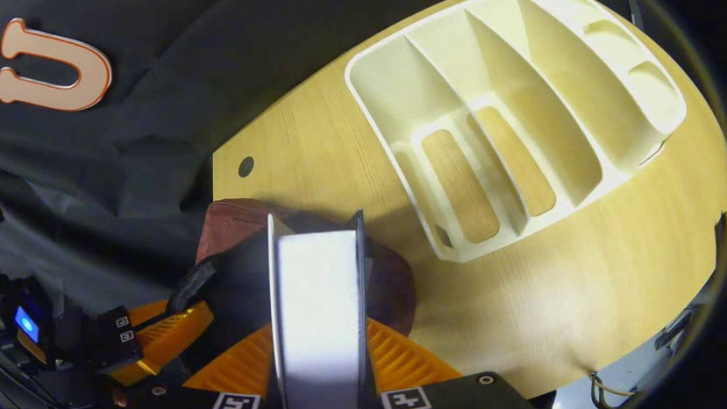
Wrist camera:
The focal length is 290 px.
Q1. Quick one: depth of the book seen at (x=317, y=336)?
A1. 4.1 inches

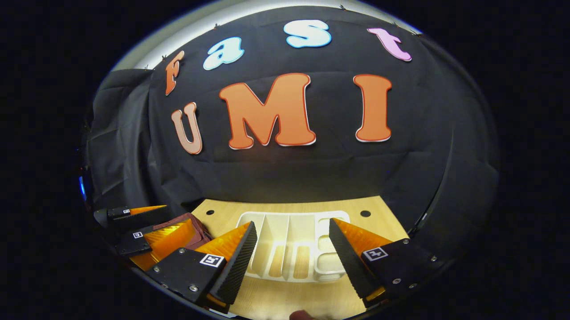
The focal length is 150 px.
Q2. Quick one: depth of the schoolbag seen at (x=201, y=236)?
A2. 16.6 inches

